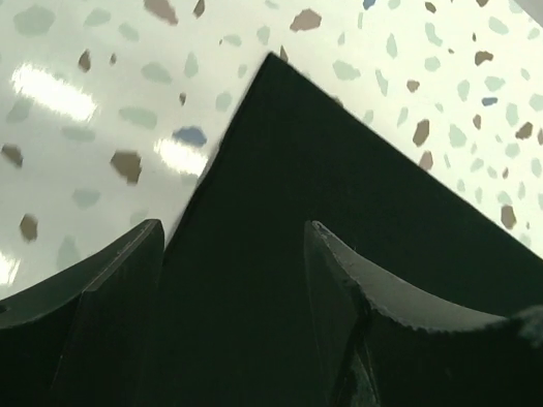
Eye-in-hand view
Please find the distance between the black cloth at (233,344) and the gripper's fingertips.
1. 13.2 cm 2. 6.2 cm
1. 13.2 cm
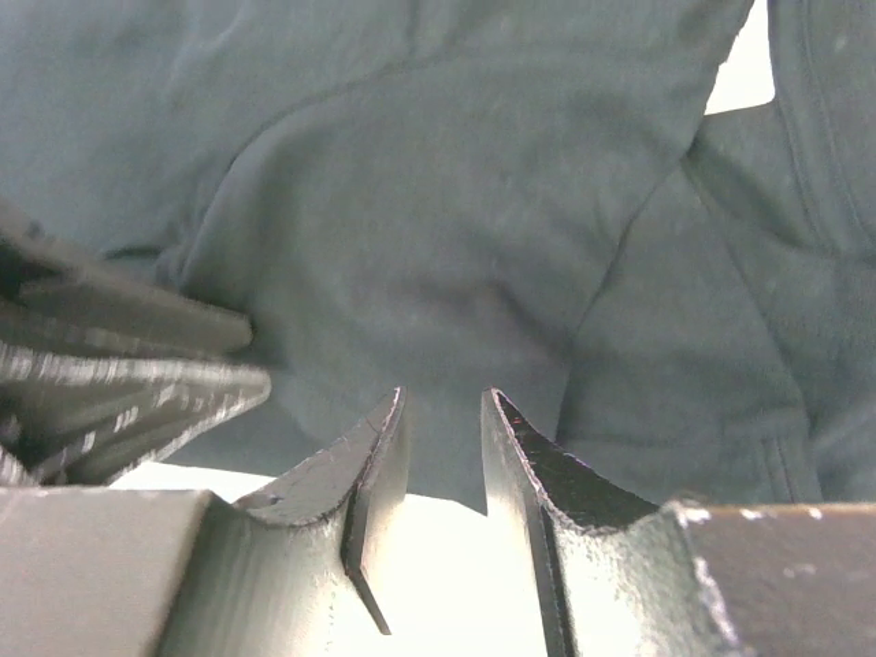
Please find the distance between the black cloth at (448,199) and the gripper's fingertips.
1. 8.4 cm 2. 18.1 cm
1. 8.4 cm
